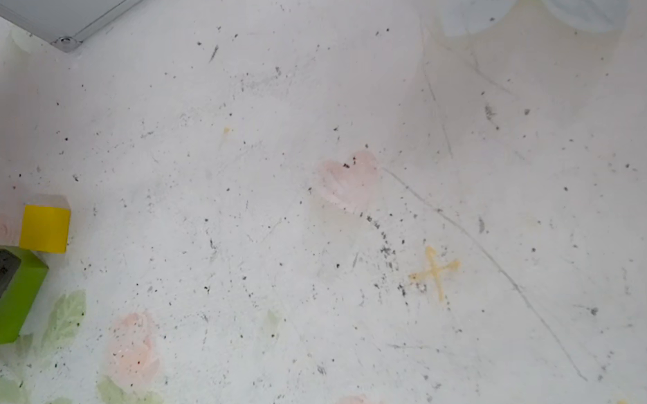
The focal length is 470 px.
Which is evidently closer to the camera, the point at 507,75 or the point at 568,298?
the point at 568,298

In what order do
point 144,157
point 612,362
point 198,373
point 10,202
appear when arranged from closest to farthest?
point 612,362, point 198,373, point 144,157, point 10,202

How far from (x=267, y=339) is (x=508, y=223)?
14.3cm

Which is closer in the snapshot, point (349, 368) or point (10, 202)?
point (349, 368)

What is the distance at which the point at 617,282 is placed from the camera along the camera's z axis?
0.716ft

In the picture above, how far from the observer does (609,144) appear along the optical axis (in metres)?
0.227

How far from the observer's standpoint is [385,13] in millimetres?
271

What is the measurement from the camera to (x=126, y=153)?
0.317 m

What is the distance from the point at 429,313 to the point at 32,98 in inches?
13.04

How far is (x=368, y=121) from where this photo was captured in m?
0.265

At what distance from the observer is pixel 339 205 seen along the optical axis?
0.264 metres

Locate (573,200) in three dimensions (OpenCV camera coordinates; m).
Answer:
(0.117, 0.000, 0.228)

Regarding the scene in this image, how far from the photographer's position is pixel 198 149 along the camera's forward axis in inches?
11.75

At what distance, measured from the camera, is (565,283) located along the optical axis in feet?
0.737

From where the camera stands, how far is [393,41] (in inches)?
10.52

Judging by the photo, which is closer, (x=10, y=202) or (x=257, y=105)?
(x=257, y=105)

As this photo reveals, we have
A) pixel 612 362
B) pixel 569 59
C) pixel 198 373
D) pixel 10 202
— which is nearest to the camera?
pixel 612 362

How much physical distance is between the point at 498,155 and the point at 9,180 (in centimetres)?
35.3

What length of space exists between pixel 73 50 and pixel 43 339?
20.2cm

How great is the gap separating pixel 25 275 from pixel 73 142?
0.095m

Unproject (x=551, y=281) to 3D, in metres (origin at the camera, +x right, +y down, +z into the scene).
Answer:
(0.107, 0.036, 0.226)

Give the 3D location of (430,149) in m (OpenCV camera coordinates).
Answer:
(0.055, -0.025, 0.253)

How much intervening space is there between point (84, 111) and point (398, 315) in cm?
26.2
